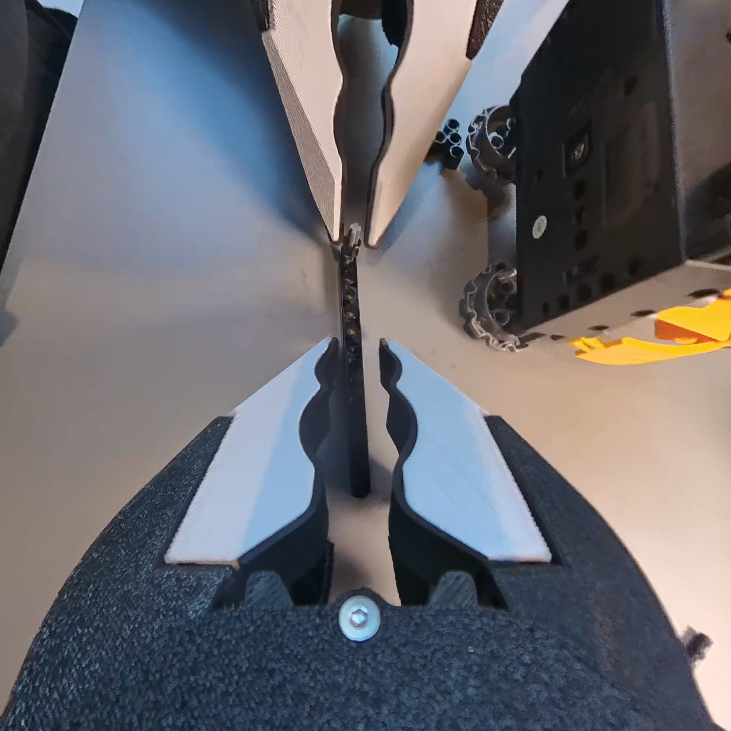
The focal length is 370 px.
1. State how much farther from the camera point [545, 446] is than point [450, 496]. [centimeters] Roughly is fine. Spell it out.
Nine centimetres
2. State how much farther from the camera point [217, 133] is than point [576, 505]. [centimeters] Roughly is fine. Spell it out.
Eleven centimetres
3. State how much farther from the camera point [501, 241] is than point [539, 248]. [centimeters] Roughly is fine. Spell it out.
Six centimetres
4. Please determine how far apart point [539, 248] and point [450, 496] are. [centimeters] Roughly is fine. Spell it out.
Nine centimetres
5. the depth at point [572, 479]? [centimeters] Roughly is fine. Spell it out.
Sixteen centimetres
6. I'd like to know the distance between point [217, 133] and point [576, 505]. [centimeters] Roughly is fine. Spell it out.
Twenty centimetres
